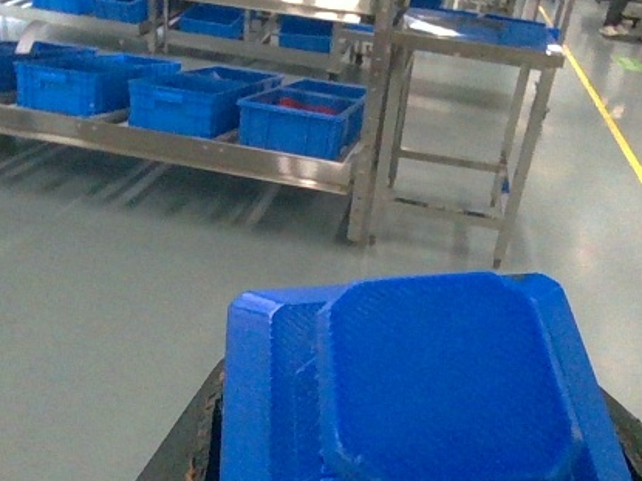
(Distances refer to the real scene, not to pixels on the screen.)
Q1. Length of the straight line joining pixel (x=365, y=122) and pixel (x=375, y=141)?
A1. 7.6 cm

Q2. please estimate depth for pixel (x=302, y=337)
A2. 7.6 cm

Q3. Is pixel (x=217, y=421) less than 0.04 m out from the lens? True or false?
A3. false

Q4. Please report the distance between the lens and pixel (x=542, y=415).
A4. 6.4 cm

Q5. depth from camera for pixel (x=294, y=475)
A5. 6.7 cm

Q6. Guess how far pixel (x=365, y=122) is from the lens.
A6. 210.0 cm

